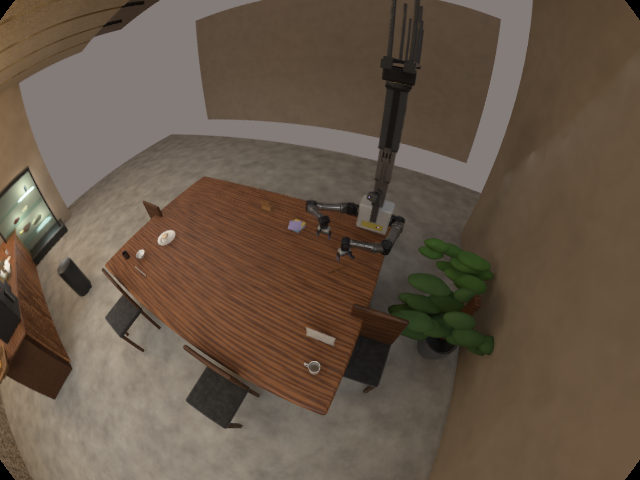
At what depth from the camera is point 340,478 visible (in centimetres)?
131.5

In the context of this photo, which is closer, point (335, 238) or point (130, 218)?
point (335, 238)

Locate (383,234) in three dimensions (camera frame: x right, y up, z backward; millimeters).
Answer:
(664, 57, -2384)

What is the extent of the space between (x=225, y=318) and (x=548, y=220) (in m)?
2.707

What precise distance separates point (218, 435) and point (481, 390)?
2.444 m

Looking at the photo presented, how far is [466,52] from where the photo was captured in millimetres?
3724

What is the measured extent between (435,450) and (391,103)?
10.060 ft

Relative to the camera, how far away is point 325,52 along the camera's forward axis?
5.212 m

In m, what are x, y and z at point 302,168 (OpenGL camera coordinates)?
(-0.382, 1.560, -4.935)

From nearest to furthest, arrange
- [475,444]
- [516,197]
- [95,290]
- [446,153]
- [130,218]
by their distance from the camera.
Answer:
1. [475,444]
2. [516,197]
3. [95,290]
4. [130,218]
5. [446,153]

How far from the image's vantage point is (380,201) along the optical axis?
188.7cm

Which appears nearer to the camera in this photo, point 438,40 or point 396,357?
point 396,357

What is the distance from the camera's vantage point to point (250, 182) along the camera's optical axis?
178.09 inches

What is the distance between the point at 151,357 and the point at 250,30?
8818 mm

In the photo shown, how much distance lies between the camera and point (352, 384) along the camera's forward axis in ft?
6.602

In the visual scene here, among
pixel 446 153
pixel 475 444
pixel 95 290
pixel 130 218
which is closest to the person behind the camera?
pixel 475 444

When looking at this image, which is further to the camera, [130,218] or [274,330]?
[130,218]

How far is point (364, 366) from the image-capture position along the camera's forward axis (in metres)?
1.724

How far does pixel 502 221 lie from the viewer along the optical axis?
2084 millimetres

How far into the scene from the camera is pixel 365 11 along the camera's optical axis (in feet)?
13.018

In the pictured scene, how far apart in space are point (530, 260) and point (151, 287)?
11.186ft

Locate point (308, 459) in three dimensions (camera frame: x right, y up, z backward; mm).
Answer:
(-104, -1992, -1459)

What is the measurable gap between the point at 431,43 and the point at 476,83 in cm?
155.8
